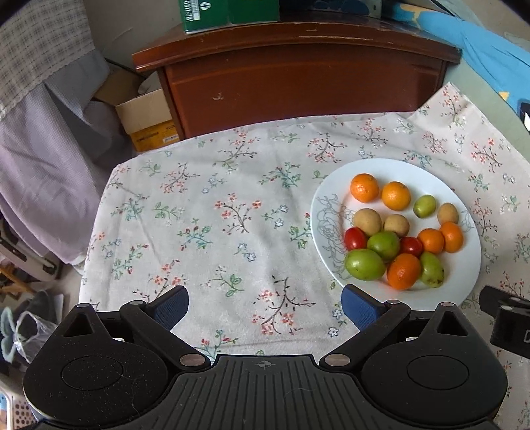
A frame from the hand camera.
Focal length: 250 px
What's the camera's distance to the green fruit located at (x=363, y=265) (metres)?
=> 0.19 m
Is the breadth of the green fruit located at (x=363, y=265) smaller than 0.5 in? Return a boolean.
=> false
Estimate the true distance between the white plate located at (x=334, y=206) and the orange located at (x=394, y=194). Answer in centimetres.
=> 7 cm
